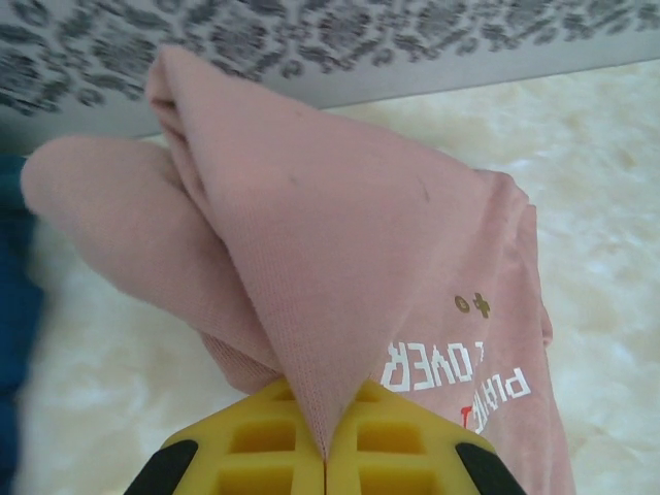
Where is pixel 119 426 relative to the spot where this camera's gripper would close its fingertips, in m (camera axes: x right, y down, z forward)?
(-0.113, 0.062, 0.127)

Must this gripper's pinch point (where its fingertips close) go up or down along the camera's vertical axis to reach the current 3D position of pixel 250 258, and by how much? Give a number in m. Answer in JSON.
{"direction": "up", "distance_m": 0.033}

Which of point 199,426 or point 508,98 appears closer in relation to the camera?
point 199,426

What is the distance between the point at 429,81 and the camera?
0.959 feet

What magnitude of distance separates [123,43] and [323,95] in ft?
0.414

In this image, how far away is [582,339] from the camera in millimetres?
257

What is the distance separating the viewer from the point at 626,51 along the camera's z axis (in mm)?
313

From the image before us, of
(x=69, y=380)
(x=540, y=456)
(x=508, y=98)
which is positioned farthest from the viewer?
(x=508, y=98)

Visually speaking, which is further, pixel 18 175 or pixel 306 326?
pixel 18 175

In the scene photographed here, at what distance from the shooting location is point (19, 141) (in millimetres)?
250

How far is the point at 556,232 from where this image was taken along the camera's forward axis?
0.278m

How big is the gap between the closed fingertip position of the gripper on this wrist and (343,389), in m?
0.019

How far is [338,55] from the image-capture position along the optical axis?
0.249 m

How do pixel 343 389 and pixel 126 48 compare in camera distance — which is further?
pixel 126 48

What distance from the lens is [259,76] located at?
0.250m

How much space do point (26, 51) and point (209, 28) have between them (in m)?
0.089

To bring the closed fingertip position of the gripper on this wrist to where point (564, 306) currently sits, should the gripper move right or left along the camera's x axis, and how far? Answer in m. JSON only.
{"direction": "right", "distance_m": 0.157}

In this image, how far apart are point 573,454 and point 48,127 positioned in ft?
1.216

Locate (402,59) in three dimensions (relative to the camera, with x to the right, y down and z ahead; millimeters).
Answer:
(52, -126, 265)

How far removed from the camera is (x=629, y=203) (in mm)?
290

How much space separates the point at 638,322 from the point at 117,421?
0.327m

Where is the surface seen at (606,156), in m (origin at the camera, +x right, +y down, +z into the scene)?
(0.213, -0.071, 0.301)

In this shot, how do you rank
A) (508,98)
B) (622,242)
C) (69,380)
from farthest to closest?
1. (508,98)
2. (622,242)
3. (69,380)

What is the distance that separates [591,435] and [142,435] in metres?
0.260

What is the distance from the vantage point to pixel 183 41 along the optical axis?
0.213m

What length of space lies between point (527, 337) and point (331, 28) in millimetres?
202

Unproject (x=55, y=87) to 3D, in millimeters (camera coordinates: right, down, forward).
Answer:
(-147, -90, 220)
